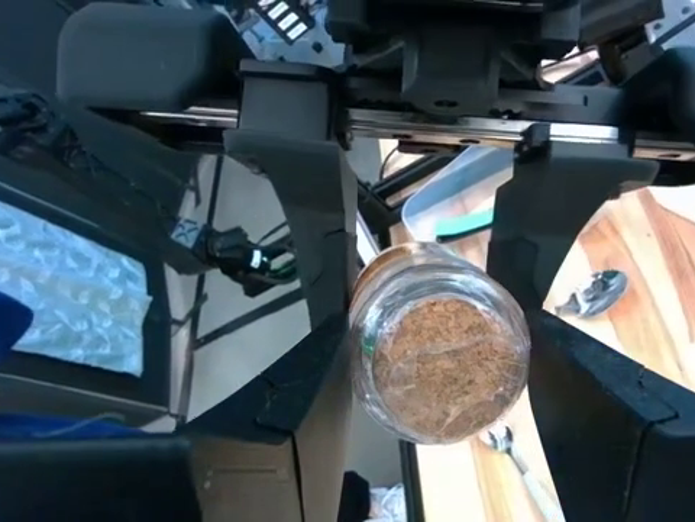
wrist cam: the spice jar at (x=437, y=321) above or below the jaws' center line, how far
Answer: 1.0 centimeters up.
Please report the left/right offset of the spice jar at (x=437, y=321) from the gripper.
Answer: 0.3 centimeters left.
